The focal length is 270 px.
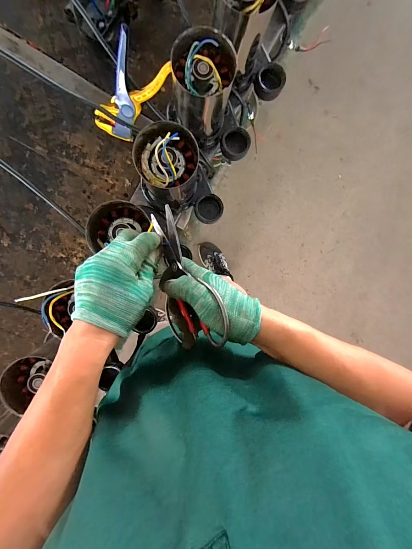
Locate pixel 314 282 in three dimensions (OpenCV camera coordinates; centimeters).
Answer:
(56.1, 4.4, 140.4)

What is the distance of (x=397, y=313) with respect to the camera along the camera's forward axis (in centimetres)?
146.8

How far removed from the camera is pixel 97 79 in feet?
1.730

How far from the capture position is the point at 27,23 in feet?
1.633

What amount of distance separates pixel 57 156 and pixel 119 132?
5.21 inches

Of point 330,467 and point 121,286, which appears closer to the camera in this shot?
point 330,467

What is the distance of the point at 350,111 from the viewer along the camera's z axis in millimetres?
1337

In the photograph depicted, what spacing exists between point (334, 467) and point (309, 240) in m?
1.319

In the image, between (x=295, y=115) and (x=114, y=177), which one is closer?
(x=114, y=177)

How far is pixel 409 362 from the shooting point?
1481mm

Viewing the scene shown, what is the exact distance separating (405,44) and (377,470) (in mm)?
1853

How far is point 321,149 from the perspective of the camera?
1.341 m

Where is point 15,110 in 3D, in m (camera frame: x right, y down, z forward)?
(-0.361, -0.312, 0.512)

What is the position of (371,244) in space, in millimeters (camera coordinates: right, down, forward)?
(863, -154, 1407)

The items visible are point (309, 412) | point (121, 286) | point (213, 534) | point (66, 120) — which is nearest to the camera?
point (213, 534)

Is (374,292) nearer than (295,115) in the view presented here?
No

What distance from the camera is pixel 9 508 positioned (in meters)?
0.254

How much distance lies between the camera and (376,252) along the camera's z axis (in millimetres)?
1412

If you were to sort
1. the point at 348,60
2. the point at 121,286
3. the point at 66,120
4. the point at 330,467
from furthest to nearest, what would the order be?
1. the point at 348,60
2. the point at 66,120
3. the point at 121,286
4. the point at 330,467

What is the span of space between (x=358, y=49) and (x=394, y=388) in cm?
163.6

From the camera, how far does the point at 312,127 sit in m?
1.335

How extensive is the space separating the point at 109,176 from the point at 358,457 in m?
0.559

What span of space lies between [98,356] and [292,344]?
0.717 feet
